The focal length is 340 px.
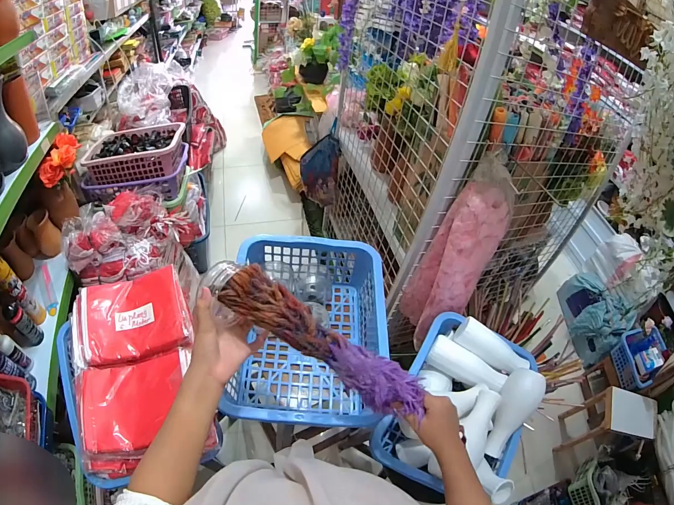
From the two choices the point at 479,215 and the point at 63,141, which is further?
the point at 63,141

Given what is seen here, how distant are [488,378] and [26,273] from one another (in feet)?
4.732

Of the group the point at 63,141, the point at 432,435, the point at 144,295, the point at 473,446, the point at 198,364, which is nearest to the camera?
the point at 198,364

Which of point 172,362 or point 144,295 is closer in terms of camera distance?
point 172,362

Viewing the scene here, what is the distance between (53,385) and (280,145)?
1891 mm

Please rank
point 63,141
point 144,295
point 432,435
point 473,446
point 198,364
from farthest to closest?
point 63,141 → point 144,295 → point 473,446 → point 432,435 → point 198,364

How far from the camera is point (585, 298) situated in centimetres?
169.5

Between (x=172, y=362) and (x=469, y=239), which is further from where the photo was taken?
(x=469, y=239)

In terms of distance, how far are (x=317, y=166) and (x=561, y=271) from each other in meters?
1.879

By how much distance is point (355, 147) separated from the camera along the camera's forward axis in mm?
1344

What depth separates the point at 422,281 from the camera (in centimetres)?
91.1

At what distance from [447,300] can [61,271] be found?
1.209m

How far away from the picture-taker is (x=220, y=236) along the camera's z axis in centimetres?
188.3

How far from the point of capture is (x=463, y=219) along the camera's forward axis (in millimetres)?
706

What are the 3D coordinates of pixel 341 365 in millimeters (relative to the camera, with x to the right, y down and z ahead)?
(8, 157, 457)

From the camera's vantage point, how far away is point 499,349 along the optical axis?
0.723m

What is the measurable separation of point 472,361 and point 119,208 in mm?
1143

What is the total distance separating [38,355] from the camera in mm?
679

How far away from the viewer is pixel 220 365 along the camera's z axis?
1.346 ft

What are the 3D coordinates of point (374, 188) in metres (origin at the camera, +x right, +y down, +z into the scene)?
(0.133, -0.225, 1.202)

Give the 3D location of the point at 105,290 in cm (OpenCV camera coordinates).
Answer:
(-51.6, 9.6, 63.9)

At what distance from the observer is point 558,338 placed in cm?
142.0

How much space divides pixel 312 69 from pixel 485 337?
169.6 cm
